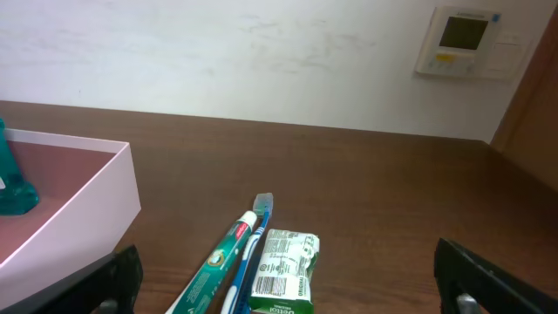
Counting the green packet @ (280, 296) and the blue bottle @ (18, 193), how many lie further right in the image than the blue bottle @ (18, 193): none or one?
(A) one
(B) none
A
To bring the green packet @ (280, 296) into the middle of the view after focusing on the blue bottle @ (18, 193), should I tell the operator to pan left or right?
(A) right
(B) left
A
